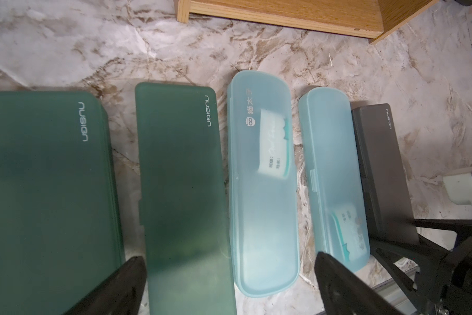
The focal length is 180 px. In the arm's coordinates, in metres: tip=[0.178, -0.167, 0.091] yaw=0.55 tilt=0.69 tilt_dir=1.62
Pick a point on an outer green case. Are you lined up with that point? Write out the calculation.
Outer green case: pixel (183, 212)
Spot straight below the gripper: (205, 236)
Gap right in the image ≈ -0.019 m
Gap up in the image ≈ 0.020 m
Image right, in the arm's axes = (cos(yaw), sin(yaw)) = (cos(0.55), sin(0.55)) = (0.853, 0.523)
Image up, in the arm's axes = (-sin(yaw), cos(yaw)) = (-0.523, 0.853)
Move = gap right × image right + gap up × image up = -0.019 × (0.853, 0.523) + 0.020 × (-0.523, 0.853) = (-0.027, 0.007) m
Goal = tip + move = (0.178, -0.167) + (-0.027, 0.007) = (0.151, -0.160) m
Distance to move = √((-0.027)² + 0.007²) = 0.028 m
Lined up (within 0.02 m)? 0.028 ≥ 0.02, so no
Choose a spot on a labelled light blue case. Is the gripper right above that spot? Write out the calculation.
Labelled light blue case: pixel (330, 153)
Spot straight below the gripper: (205, 236)
Gap right in the image ≈ 0.157 m
Gap up in the image ≈ 0.076 m
Image right, in the arm's axes = (cos(yaw), sin(yaw)) = (cos(0.55), sin(0.55)) = (0.853, 0.523)
Image up, in the arm's axes = (-sin(yaw), cos(yaw)) = (-0.523, 0.853)
Move = gap right × image right + gap up × image up = 0.157 × (0.853, 0.523) + 0.076 × (-0.523, 0.853) = (0.094, 0.147) m
Goal = tip + move = (0.178, -0.167) + (0.094, 0.147) = (0.272, -0.020) m
Distance to move = √(0.094² + 0.147²) = 0.174 m
Lined up (within 0.02 m)? 0.174 ≥ 0.02, so no
